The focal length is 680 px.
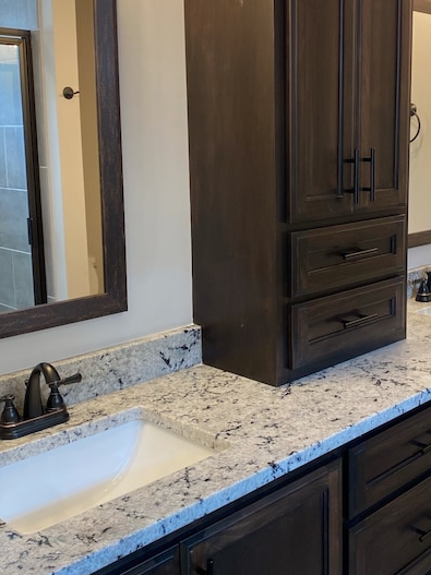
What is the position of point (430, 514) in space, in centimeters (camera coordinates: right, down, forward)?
(54, 56, 170)

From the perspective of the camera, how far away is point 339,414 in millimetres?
1440

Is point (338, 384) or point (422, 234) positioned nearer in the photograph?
point (338, 384)

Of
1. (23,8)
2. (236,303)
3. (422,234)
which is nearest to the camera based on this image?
(23,8)

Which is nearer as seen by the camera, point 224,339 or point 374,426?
point 374,426

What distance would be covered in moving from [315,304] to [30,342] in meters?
0.65

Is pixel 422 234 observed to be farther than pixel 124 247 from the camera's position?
Yes

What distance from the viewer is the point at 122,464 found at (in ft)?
4.90

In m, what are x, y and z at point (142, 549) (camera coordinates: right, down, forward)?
(-0.11, 0.40, 1.09)

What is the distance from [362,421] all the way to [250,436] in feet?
0.79

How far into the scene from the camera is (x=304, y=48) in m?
1.49

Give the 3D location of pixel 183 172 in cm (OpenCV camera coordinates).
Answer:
(-8, -29, 172)

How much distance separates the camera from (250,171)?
156 centimetres

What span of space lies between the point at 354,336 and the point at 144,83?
82 cm

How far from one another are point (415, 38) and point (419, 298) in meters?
0.93

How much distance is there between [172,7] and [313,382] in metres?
0.97

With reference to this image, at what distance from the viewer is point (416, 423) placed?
5.21 ft

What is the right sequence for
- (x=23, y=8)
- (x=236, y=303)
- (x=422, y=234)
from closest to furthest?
(x=23, y=8) → (x=236, y=303) → (x=422, y=234)

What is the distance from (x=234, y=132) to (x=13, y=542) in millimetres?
974

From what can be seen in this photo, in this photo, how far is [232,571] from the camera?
1.24 meters

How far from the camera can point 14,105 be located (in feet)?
4.62

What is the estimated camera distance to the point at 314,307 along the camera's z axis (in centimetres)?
163

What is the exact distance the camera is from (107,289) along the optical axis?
1.61m
